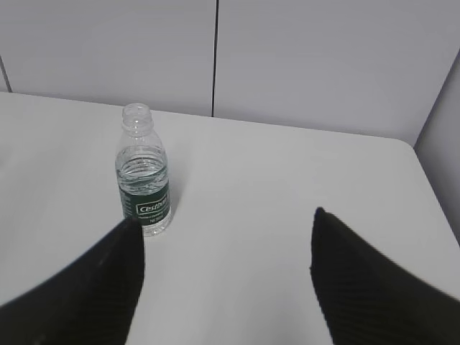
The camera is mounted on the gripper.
Would you say the bottle is wider than 0.12 m? (yes/no)
No
Depth reading at the bottle?
I'd say 0.402 m.
